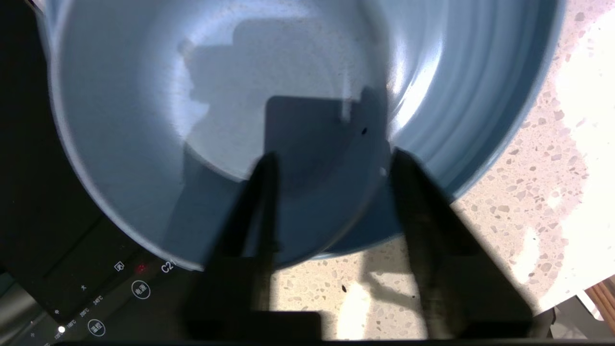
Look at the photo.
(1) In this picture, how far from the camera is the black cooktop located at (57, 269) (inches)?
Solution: 7.8 in
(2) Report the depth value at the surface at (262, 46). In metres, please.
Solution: 0.143 m
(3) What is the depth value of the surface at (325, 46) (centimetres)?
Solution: 14.2 cm
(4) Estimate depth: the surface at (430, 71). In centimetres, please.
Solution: 13.6 cm
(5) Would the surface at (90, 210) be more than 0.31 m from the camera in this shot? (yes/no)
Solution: No
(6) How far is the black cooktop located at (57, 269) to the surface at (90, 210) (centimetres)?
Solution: 5.0 cm
